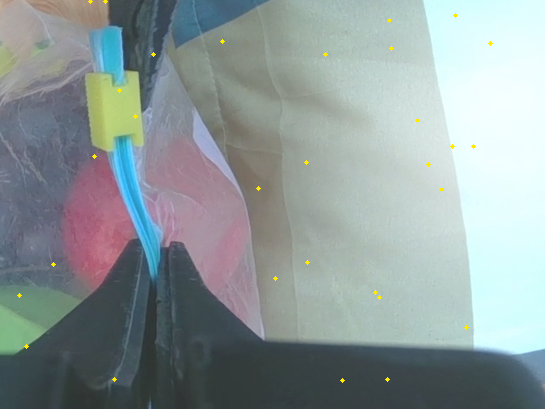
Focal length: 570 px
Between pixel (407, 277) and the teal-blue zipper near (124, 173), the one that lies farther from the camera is pixel (407, 277).
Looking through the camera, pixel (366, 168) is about 28 centimeters away.
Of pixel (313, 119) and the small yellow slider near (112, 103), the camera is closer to the small yellow slider near (112, 103).
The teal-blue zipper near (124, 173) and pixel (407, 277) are 21 centimeters apart.
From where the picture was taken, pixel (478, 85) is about 27 centimeters away.
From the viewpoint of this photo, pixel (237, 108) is 32 centimeters away.
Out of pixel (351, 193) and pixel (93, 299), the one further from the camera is pixel (351, 193).
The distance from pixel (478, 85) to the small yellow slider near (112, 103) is 21 centimeters.
